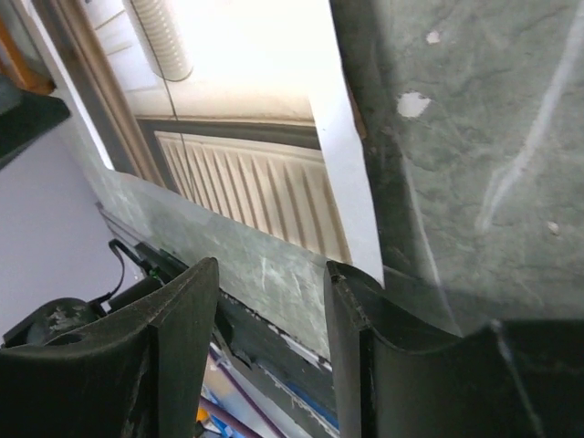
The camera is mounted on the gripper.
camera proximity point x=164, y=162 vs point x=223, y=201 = Point x=223, y=201
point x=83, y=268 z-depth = 63 cm
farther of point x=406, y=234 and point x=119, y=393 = Point x=406, y=234
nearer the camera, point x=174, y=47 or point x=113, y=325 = Point x=113, y=325
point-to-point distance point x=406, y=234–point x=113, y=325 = 8 cm
